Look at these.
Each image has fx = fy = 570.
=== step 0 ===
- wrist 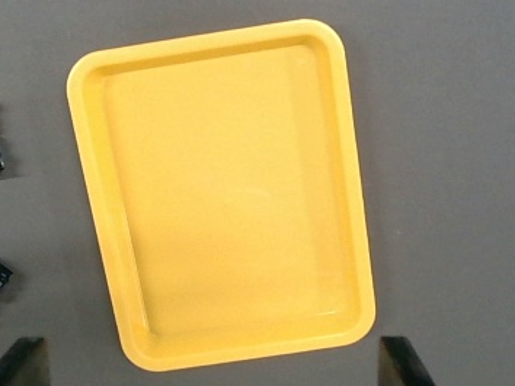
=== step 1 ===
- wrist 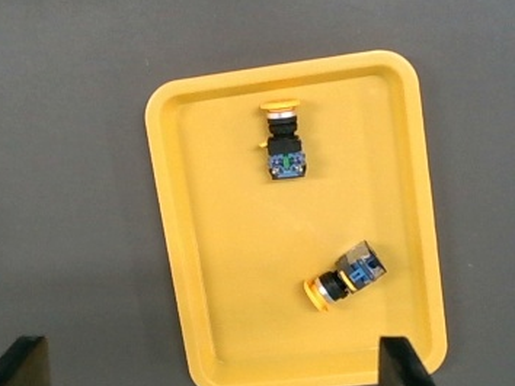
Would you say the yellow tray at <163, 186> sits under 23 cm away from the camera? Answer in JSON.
{"estimate": false}

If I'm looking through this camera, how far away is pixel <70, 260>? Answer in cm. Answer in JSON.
{"estimate_cm": 61.4}

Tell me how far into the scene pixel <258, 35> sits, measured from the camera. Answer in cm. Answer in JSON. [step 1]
{"estimate_cm": 55.5}

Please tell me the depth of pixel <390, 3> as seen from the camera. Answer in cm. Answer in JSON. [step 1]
{"estimate_cm": 54.1}

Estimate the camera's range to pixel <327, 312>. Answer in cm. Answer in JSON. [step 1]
{"estimate_cm": 60.4}

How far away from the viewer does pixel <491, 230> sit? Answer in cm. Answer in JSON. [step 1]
{"estimate_cm": 57.9}

